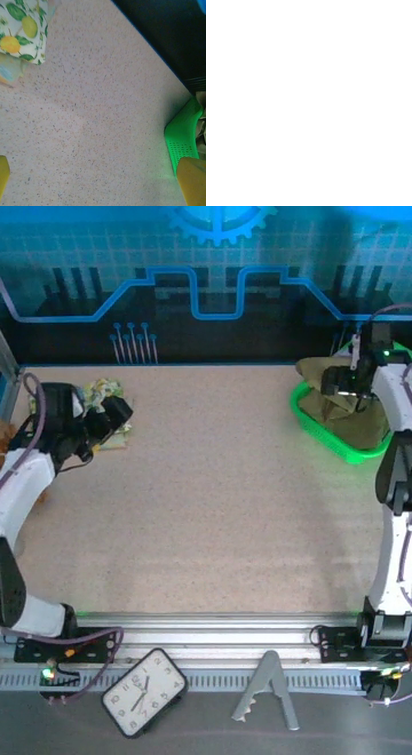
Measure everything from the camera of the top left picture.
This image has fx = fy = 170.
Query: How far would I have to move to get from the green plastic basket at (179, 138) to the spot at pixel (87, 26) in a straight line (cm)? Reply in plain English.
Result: The vector from the green plastic basket at (179, 138) to the spot at pixel (87, 26) has a length of 37.8 centimeters.
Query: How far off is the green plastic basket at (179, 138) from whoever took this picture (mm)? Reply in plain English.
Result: The green plastic basket at (179, 138) has a depth from the camera of 486 millimeters.
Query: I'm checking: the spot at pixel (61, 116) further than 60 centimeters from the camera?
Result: no
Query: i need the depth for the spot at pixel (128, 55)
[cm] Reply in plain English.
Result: In camera coordinates, the spot at pixel (128, 55) has a depth of 43.4 centimeters.
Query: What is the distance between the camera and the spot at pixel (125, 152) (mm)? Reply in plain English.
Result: The range from the camera to the spot at pixel (125, 152) is 401 millimeters.
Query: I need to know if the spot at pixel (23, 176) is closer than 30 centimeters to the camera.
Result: yes
